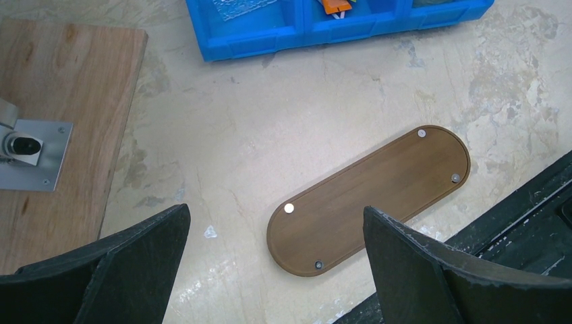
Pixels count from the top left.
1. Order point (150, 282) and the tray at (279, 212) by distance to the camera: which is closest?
point (150, 282)
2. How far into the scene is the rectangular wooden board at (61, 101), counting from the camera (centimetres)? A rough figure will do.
approx. 42 centimetres
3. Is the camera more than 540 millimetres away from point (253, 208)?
no
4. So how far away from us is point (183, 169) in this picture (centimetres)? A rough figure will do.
approx. 41 centimetres
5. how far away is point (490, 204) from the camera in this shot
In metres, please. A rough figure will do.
approx. 0.42 metres
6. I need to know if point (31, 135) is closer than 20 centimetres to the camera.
no
